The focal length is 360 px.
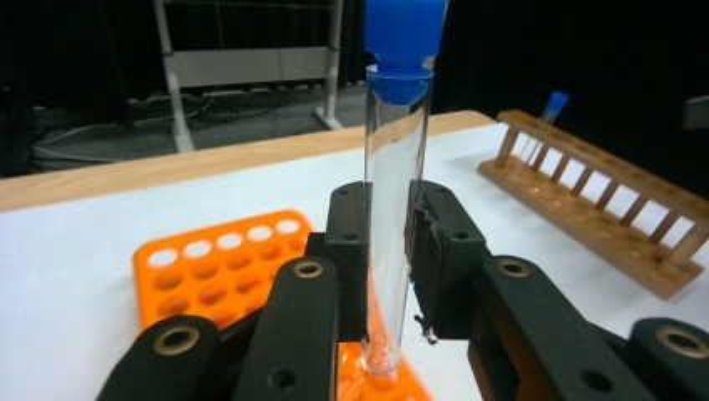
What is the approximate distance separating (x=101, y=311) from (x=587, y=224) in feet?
1.508

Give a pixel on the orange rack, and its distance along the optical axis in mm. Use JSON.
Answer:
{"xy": [213, 271], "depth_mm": 245}

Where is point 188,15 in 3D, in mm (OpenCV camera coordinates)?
(-770, -856, 1665)

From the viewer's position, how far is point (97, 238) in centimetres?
31.5

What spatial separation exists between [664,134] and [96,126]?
2137mm

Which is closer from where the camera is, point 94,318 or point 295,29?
point 94,318

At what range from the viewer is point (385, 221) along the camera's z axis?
0.268 ft

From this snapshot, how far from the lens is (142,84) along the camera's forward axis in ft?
6.278

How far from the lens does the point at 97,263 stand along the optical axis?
0.294 m

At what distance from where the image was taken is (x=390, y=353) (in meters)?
0.102

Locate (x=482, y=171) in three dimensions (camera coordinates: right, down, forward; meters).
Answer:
(0.169, -0.039, 0.480)

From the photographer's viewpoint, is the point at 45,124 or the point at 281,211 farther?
the point at 45,124

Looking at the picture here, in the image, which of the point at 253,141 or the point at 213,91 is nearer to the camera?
the point at 253,141

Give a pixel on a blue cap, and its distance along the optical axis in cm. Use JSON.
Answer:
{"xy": [402, 34], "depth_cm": 6.1}

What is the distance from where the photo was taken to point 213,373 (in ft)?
0.188

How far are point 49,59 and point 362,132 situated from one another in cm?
155.4

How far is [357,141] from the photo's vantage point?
0.563m

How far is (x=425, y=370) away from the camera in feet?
0.827

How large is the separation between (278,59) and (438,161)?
57.69 inches
